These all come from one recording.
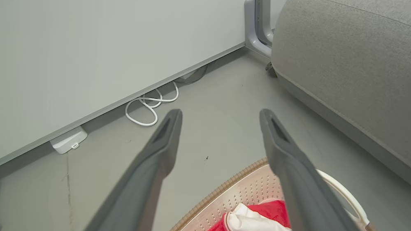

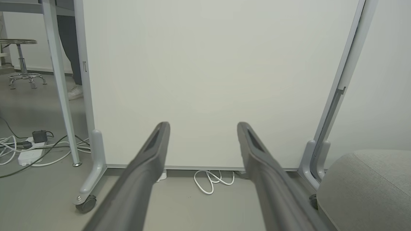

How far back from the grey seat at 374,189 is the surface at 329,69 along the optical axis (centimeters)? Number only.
26.3
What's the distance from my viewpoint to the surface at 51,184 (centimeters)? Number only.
75.9
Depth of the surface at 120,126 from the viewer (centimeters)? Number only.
74.2
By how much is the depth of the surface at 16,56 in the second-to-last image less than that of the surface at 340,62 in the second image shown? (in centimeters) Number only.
23.6
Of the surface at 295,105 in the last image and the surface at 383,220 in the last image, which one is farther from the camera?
surface at 295,105 in the last image
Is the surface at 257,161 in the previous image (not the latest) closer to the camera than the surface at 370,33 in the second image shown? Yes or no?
Yes
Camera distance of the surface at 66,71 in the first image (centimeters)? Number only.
54.1
